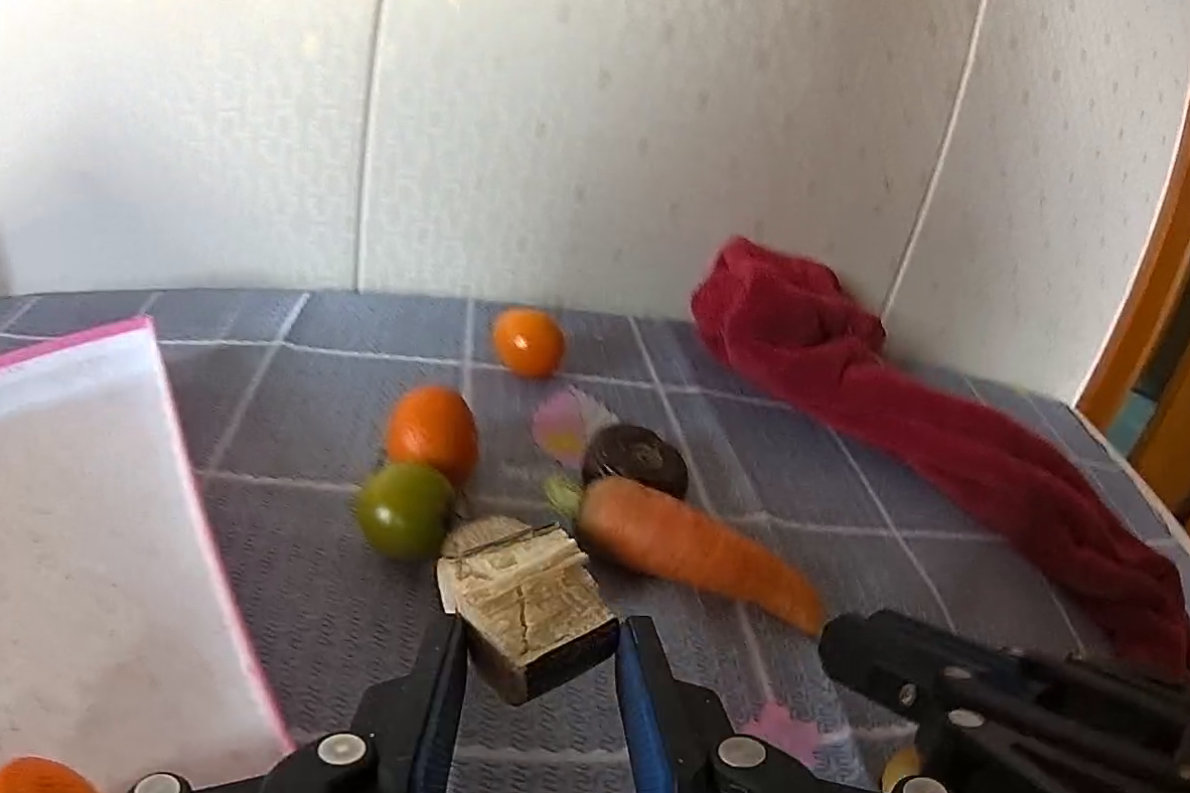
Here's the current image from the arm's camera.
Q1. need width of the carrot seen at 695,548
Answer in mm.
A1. 26

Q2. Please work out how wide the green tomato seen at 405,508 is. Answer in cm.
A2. 3.2

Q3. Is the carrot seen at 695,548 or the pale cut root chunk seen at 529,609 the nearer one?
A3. pale cut root chunk

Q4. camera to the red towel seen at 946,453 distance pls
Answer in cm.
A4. 28.6

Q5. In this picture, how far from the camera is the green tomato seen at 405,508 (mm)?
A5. 195

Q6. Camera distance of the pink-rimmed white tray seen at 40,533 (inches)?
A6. 7.1

